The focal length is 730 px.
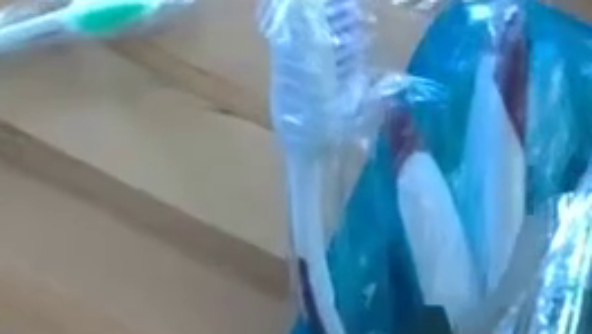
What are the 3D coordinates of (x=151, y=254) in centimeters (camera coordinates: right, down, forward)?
(-4.6, 2.9, 24.5)

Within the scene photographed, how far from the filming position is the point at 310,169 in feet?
0.47

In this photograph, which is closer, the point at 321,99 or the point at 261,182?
the point at 321,99

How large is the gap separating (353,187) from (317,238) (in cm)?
1.2

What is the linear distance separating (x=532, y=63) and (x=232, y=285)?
137 millimetres

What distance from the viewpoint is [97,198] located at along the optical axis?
247mm

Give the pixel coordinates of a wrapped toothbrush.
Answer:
(445,261)

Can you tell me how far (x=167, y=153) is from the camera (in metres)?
0.24

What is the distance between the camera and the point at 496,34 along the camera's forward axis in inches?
5.37

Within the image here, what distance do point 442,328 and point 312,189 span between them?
5.4 cm

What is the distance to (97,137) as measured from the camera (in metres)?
0.24

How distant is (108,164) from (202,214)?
0.03 m

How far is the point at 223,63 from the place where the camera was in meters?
0.23

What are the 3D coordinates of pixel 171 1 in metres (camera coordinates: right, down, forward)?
(-0.036, -0.049, 0.228)

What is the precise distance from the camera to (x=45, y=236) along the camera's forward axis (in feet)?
0.83

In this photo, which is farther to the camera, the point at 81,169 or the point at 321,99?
the point at 81,169

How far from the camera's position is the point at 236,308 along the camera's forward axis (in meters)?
0.24

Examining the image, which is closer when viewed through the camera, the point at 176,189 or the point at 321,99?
the point at 321,99
